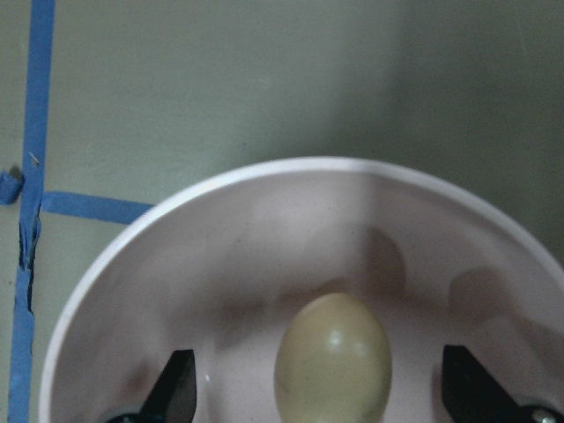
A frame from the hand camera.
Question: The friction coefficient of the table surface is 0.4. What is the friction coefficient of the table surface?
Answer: 0.4

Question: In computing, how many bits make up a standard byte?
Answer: A standard byte is made up of eight bits.

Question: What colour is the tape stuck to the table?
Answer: The tape is blue.

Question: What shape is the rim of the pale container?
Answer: The rim is round.

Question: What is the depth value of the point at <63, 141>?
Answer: Estimated at 17.1 centimeters.

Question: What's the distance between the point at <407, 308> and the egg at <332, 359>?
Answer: Roughly 4.1 centimeters.

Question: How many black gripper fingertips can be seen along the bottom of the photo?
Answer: Two

